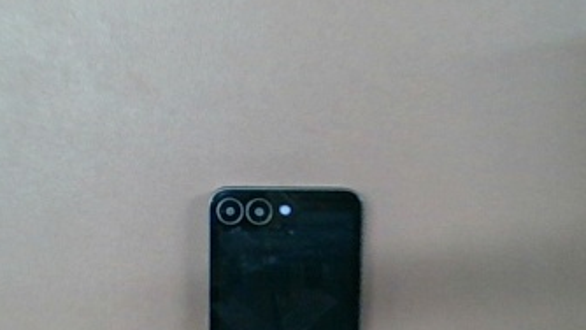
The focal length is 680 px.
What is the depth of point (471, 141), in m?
0.319
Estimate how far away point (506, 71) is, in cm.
31.5
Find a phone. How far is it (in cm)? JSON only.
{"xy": [283, 255], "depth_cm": 31.6}
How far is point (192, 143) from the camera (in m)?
0.314
